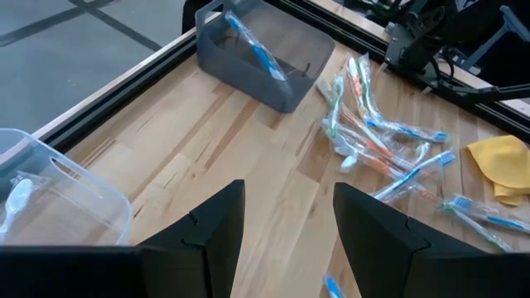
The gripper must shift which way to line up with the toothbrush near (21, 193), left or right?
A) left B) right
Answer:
A
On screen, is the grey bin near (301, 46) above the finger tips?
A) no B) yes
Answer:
B
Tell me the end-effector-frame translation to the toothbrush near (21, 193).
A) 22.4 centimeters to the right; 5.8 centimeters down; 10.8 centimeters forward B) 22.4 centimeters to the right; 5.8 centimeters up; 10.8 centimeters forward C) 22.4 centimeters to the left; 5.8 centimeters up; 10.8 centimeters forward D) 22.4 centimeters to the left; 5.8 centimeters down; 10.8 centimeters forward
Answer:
D
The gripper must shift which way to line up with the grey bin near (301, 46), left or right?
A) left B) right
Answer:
B
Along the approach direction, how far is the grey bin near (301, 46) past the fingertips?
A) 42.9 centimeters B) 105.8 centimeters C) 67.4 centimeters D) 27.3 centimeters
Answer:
A
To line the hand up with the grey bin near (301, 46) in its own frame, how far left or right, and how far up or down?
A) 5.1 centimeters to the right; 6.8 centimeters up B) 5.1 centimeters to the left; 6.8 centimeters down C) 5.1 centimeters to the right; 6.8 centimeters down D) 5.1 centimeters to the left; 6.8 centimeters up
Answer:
A
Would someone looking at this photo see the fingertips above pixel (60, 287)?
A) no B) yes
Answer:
B
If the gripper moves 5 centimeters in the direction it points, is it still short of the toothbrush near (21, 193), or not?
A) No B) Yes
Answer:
B
